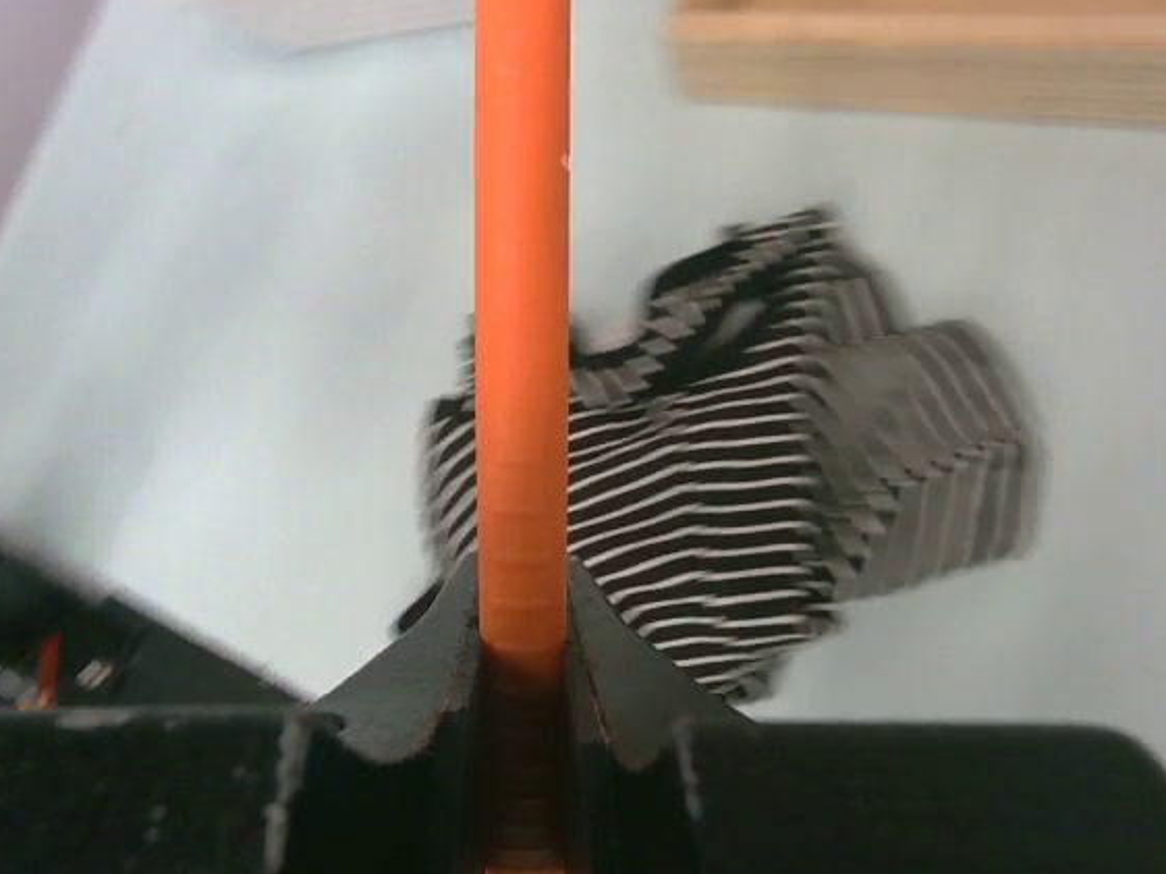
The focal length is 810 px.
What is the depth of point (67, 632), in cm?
52.8
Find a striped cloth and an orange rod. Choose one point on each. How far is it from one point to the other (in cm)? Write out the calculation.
Striped cloth: pixel (787, 455), depth ≈ 31.6 cm
Orange rod: pixel (519, 11), depth ≈ 8.4 cm
Gap in the image plane ≈ 10.8 cm
Depth gap = 31.6 - 8.4 = 23.2 cm
Straight-line distance = sqrt(gap in the image plane^2 + depth gap^2) = sqrt(10.8^2 + 23.2^2) = 25.6 cm
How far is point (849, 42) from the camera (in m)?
0.369
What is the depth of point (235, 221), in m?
0.568
